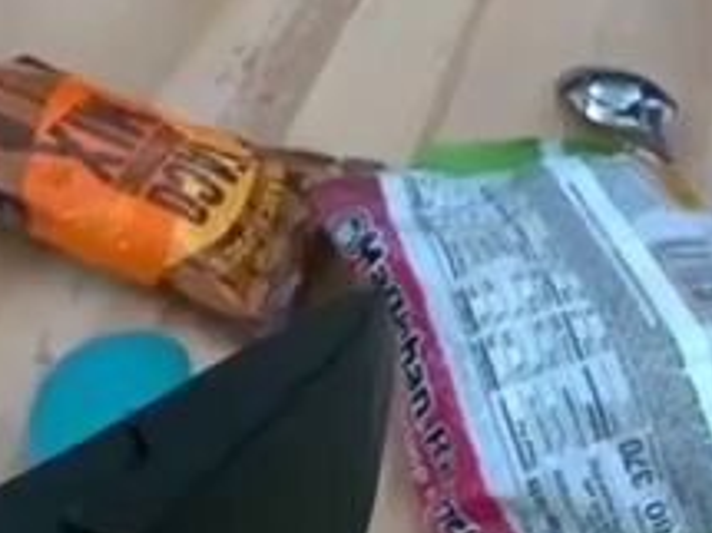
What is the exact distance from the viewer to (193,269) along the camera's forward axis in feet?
1.01

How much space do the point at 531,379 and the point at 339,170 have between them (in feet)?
0.38

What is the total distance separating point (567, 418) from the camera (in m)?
0.25

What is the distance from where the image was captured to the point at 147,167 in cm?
32.2

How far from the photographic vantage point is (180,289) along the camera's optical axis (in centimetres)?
31.3

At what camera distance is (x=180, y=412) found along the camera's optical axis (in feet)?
0.27

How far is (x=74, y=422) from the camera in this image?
28.3 centimetres

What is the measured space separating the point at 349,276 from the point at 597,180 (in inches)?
3.00

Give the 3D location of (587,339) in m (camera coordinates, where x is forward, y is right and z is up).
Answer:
(0.261, 0.057, -0.018)

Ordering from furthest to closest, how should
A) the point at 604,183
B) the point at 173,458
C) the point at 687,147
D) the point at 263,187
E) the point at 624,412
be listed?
the point at 687,147 → the point at 263,187 → the point at 604,183 → the point at 624,412 → the point at 173,458

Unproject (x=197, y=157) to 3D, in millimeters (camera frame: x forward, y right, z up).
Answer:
(328, -45, 33)

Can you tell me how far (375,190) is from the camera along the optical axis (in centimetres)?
30.7

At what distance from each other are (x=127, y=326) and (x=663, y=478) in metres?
0.15

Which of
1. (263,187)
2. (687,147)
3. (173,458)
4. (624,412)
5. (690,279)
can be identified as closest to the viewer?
(173,458)

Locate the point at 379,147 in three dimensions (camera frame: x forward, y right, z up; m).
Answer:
(0.364, 0.009, 0.040)

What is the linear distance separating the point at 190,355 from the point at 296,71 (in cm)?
12.5

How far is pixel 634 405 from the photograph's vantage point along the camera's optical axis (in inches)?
9.94

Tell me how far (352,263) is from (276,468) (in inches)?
8.52

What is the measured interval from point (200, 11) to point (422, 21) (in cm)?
8.2

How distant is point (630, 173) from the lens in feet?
1.01

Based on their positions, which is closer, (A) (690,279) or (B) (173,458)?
(B) (173,458)

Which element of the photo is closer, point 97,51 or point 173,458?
point 173,458

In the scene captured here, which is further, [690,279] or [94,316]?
[94,316]
